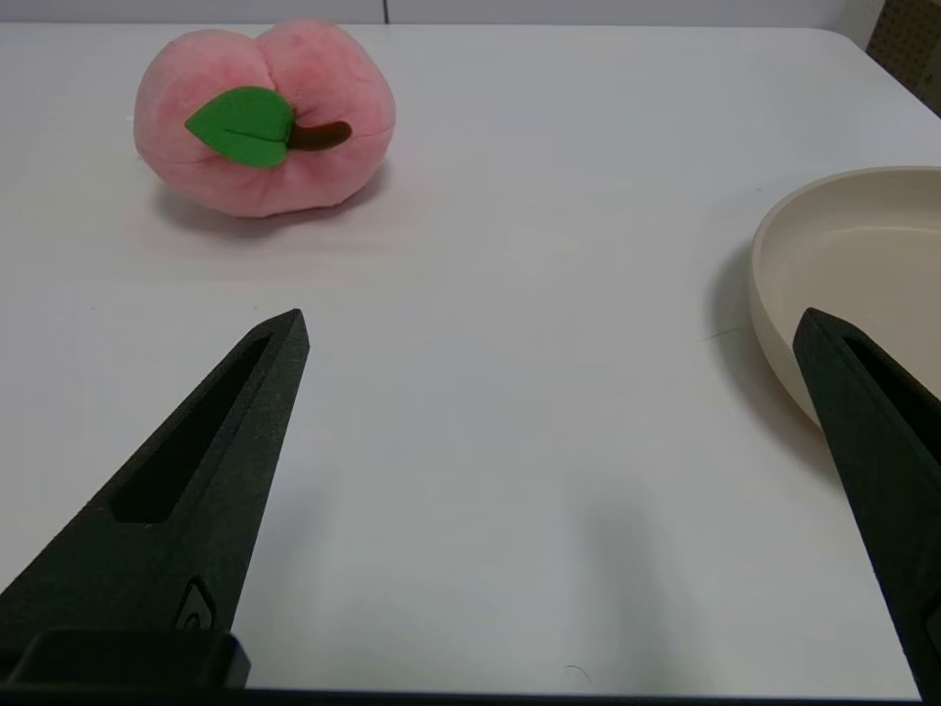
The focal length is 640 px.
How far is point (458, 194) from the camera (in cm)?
36.1
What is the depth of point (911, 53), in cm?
67.6
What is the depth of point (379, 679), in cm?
17.7
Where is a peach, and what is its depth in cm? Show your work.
Location: (304, 60)
Edges: (135, 132), (394, 107)
Size in the image = √((394 - 135)² + (132 - 107)²) = 260 px
Actual size ≈ 12.0 cm
Distance from the camera = focal length · actual size / size in the image = 640 · 12.0 / 260 = 29.5 cm
